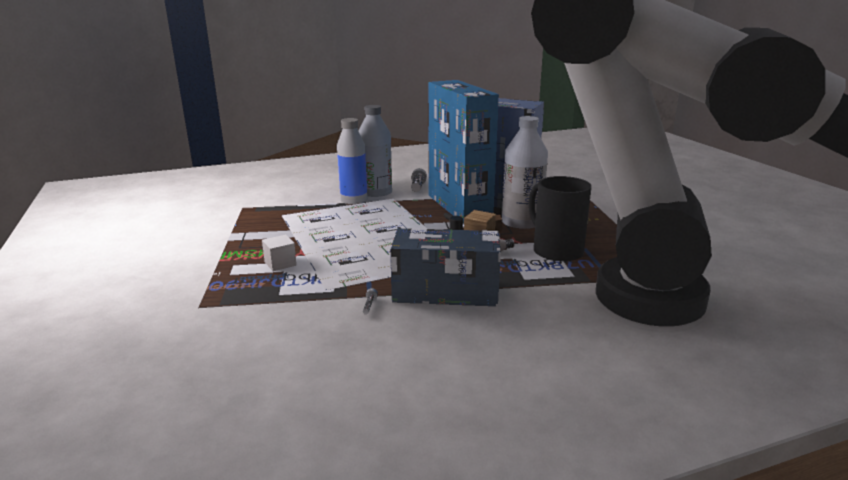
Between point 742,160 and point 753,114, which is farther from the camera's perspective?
point 742,160

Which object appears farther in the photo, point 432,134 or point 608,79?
point 432,134

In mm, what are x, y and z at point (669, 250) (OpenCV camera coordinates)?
(281, 12, 682)

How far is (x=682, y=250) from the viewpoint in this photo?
2.221 ft

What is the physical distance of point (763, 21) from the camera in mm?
3137

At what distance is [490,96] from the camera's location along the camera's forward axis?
0.938 m

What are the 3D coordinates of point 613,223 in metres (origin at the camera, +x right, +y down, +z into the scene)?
(0.321, -0.028, 1.008)

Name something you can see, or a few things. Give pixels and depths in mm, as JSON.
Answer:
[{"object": "cube", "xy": [279, 252], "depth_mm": 847}, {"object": "bolt", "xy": [418, 179], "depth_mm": 1156}]

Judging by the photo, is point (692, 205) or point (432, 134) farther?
point (432, 134)

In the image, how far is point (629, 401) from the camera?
590 millimetres

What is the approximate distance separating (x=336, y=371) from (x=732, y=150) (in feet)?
11.244

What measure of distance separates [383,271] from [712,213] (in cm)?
60.8

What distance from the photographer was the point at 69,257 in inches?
35.39

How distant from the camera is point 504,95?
4.000 meters

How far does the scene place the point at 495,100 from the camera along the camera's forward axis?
944mm

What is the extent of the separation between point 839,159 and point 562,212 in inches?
123.03

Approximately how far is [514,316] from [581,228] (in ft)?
0.671

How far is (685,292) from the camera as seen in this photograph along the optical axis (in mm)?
718
